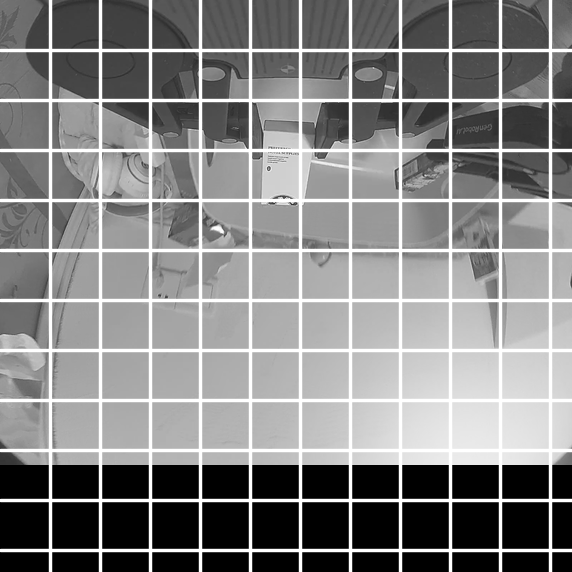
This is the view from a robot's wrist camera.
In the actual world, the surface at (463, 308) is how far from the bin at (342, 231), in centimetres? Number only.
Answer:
57.0
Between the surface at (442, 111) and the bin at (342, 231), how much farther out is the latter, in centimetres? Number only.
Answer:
25.6
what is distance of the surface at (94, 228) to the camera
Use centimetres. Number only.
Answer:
56.4
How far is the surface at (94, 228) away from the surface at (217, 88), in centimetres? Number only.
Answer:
70.4
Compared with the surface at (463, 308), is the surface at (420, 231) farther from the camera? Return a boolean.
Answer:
false
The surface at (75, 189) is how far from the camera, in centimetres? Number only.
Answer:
54.7
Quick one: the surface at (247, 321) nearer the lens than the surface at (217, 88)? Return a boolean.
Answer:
false
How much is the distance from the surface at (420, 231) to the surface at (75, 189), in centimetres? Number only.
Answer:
78.6
